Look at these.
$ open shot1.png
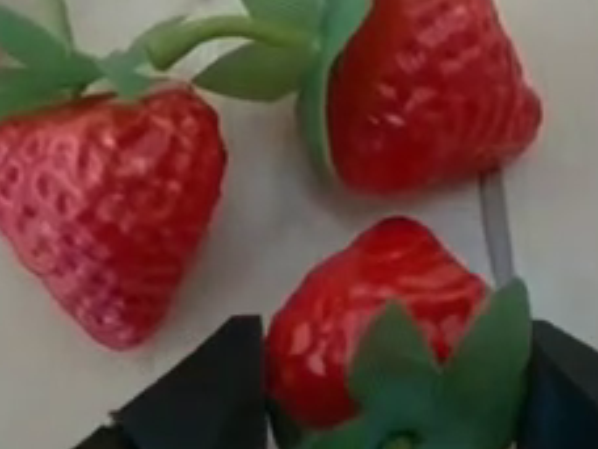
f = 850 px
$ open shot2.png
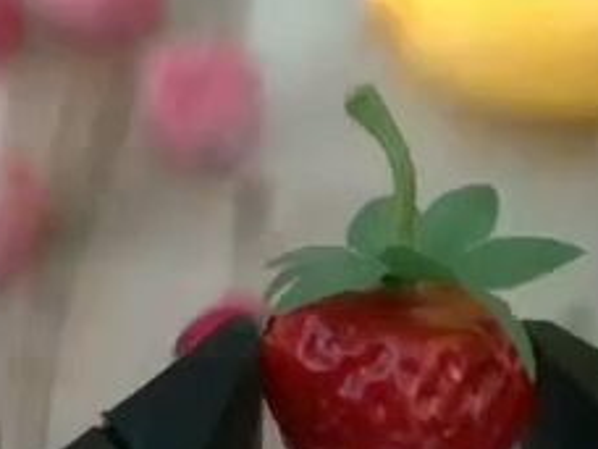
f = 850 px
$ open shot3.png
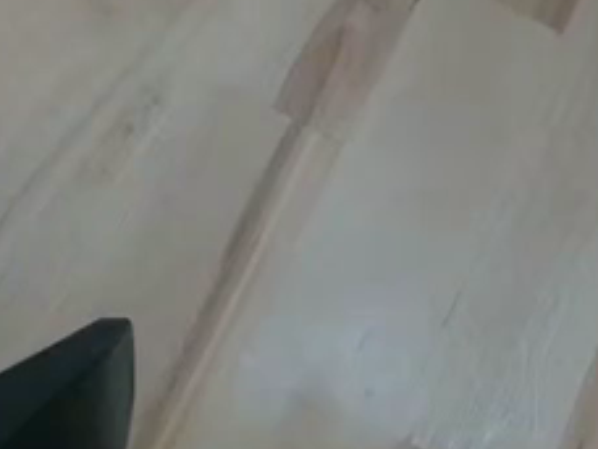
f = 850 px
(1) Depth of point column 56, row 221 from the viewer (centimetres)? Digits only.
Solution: 22.2
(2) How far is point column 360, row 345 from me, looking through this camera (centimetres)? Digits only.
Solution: 22.7
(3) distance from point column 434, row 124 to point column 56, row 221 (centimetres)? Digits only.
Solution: 10.8
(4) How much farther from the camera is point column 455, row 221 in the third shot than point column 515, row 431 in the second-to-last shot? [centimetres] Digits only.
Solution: 14.3
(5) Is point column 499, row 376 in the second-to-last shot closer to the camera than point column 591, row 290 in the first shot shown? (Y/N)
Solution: Y
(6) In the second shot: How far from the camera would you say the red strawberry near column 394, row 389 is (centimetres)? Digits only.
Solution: 9.0
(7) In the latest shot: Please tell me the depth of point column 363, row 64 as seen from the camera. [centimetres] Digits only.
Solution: 24.4
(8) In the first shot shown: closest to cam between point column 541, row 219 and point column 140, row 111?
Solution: point column 140, row 111
